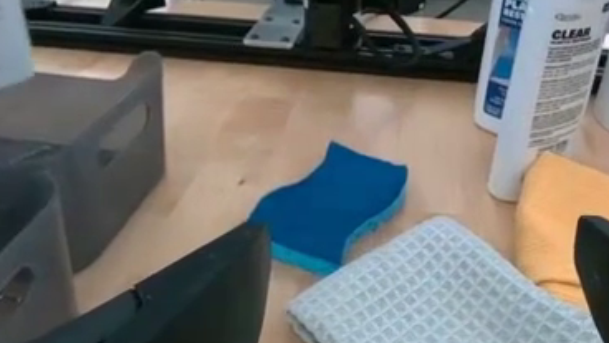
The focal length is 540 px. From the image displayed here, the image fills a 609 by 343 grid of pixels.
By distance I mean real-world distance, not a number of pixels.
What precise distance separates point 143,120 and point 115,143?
3.5 cm

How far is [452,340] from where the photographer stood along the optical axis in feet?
0.812

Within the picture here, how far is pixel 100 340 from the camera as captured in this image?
6.5 cm

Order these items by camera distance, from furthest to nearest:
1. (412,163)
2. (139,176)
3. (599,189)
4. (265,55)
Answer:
(265,55) > (412,163) > (139,176) > (599,189)

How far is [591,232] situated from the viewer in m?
0.096

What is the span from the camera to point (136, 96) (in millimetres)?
330

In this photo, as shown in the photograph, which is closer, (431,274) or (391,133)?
(431,274)

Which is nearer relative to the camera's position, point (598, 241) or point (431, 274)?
point (598, 241)

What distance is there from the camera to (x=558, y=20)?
28.2cm

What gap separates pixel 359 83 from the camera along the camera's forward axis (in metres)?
0.510

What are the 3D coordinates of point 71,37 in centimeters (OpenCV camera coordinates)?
(-23.5, -13.8, 57.0)

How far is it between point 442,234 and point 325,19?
307mm

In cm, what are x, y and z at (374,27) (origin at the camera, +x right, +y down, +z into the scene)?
(8.5, -17.3, 62.9)

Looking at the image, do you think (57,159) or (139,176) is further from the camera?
(139,176)

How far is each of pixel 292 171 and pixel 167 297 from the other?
31.9 cm

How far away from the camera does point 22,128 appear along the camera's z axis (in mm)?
427

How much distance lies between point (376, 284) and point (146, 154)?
6.97 inches

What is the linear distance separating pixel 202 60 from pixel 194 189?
217 mm

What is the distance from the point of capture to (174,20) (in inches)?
23.49

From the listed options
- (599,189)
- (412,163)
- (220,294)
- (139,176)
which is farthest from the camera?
(412,163)

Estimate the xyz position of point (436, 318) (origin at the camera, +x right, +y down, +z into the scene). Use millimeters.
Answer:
(64, 71, 256)

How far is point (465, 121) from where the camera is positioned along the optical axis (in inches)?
17.62

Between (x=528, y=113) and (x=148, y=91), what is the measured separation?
0.237 m
